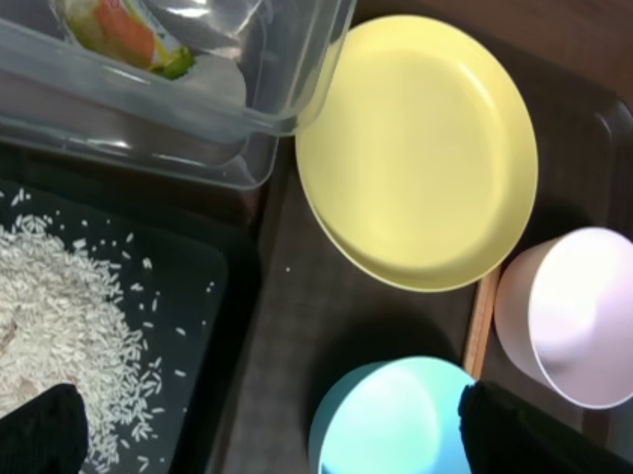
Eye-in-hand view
measured depth of the rice scraps at pixel (26, 325) - 24.6 centimetres
the yellow-green wrapper at pixel (110, 8) distance from lens - 23.8 centimetres
the spot at pixel (492, 318) camera depth - 37.0 centimetres
viewer distance to the spot at pixel (591, 465) - 6.5 centimetres
the spot at pixel (529, 63) distance from viewpoint - 40.0 centimetres
lens-to-spot at pixel (184, 172) distance - 28.7 centimetres
camera range to the spot at pixel (172, 63) - 24.8 centimetres
the spot at pixel (490, 262) camera range - 34.5 centimetres
